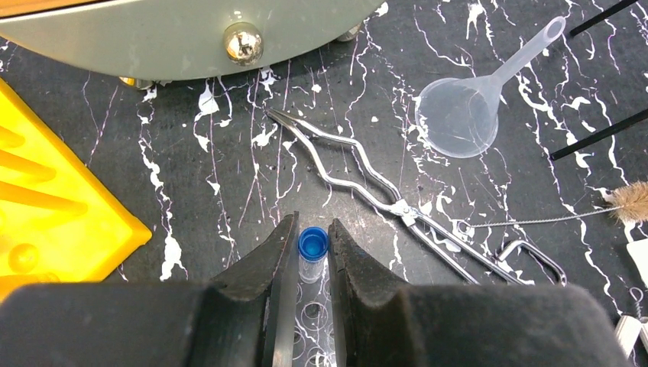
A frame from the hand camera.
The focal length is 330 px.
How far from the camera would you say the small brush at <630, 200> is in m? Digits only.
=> 0.221
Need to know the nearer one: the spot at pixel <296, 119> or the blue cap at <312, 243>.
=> blue cap at <312, 243>
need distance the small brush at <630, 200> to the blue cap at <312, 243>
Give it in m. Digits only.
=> 0.230
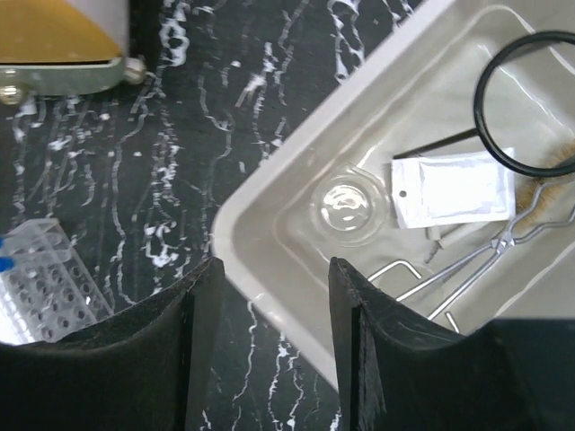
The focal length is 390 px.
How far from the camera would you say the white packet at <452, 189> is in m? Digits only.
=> 0.322
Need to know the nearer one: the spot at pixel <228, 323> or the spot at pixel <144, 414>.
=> spot at pixel <144, 414>
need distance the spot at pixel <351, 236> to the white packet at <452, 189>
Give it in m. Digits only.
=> 0.094
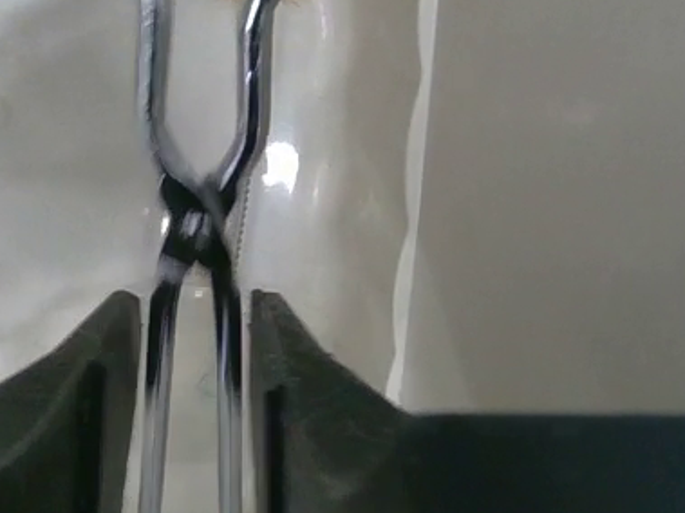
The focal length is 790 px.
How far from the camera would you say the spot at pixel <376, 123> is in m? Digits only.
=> 0.170
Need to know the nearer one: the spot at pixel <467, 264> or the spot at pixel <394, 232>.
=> spot at pixel <467, 264>
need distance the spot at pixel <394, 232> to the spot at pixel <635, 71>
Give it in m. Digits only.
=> 0.077
